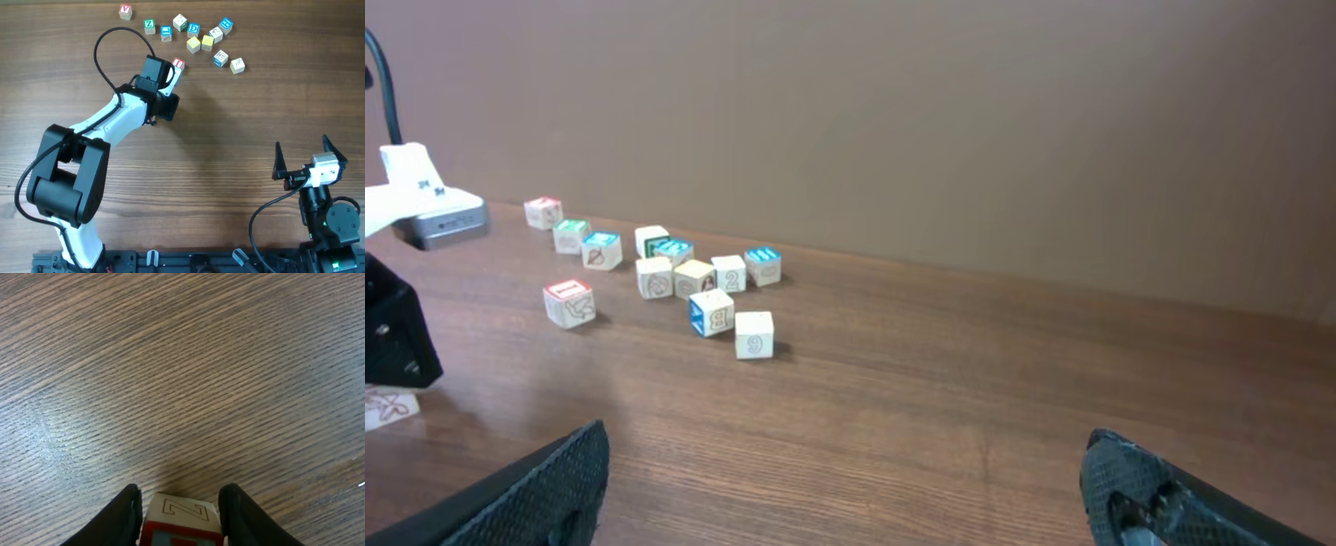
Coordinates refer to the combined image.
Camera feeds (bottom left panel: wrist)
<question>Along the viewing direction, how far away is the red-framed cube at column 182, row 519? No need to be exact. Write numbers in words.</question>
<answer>Eight centimetres</answer>
